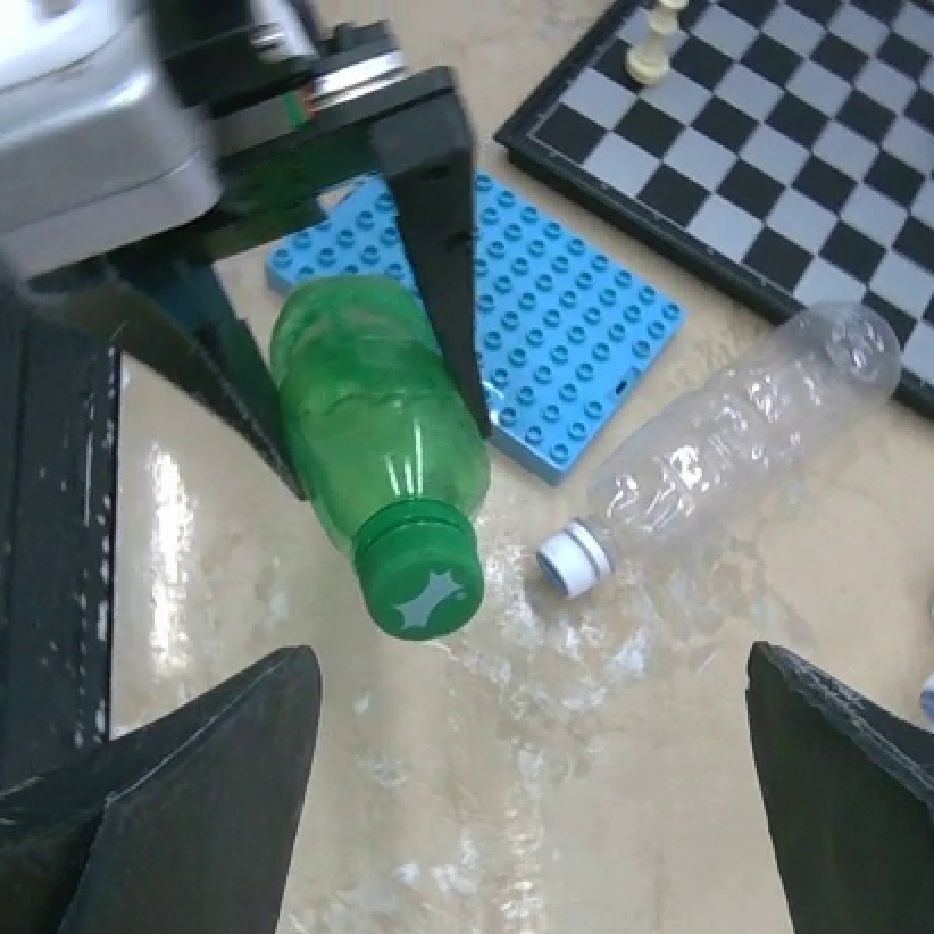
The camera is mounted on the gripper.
Q1. The green cap — how wide is it in reality (centimeters)? Leave out the unit.
A1. 2.8

Q2. The bottle seen at (389, 453) — how wide is it in reality (centimeters)? Leave out the unit.
A2. 5.0

Q3. Give me the depth of the green cap. Use centimeters. Leave out the unit.
A3. 21.1

Q4. For this photo, is the bottle seen at (389, 453) or the chessboard closer to the camera?
A4. bottle

